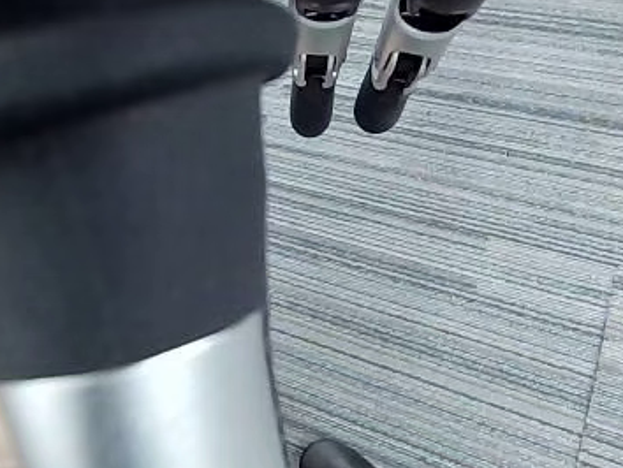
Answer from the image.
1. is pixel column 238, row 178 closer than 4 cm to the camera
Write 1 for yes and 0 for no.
0
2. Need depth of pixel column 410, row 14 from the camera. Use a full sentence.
The range from the camera to pixel column 410, row 14 is 12.2 cm.
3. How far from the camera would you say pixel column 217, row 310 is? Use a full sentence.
In this image, the depth of pixel column 217, row 310 is roughly 6.4 cm.
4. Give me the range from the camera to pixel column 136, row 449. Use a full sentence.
The scene depth at pixel column 136, row 449 is 6.0 cm.
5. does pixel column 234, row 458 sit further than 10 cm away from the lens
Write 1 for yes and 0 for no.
0
